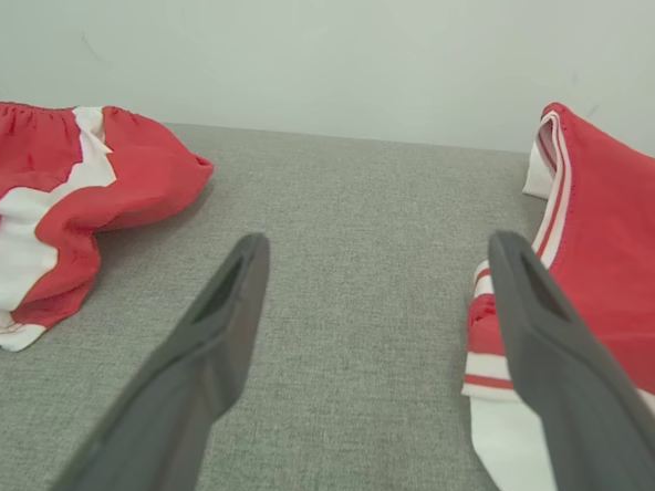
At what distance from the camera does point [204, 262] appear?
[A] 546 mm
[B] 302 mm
B
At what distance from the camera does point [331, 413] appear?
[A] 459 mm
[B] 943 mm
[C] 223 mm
C
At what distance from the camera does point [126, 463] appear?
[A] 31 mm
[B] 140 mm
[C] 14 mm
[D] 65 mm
D
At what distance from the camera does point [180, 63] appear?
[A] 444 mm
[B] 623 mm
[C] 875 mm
B
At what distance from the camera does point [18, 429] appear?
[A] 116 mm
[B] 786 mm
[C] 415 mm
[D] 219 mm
D
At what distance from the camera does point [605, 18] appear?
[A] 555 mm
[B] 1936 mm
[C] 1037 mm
A
